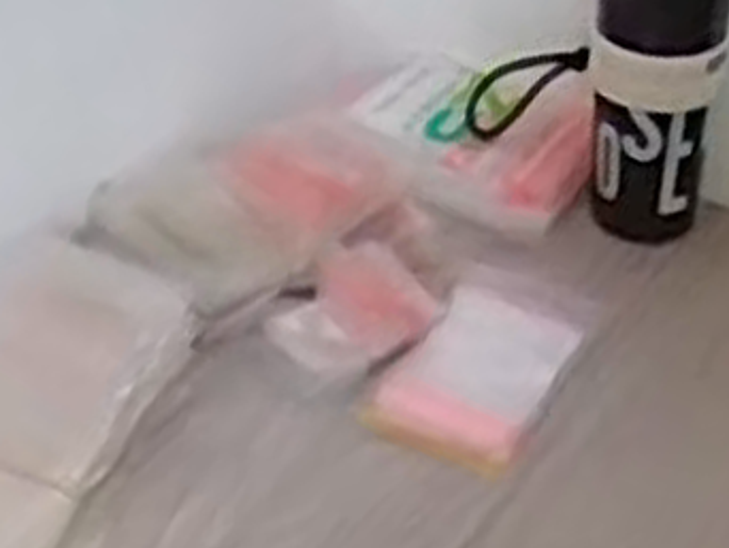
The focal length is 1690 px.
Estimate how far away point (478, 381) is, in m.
0.987
